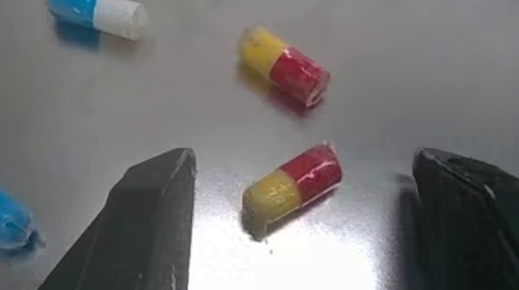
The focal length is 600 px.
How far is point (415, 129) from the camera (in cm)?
11.5
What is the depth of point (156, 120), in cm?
11.3
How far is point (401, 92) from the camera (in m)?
0.120
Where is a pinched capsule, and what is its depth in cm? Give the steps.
Position in the image: (270, 56)
Opposite edges: (244, 37), (322, 94)
Size in the image = √((322 - 244)² + (94 - 37)²) = 97 px
Physical size ≈ 1.9 cm
Distance = focal length × physical size / size in the image = 600 × 1.9 / 97 = 11.8 cm
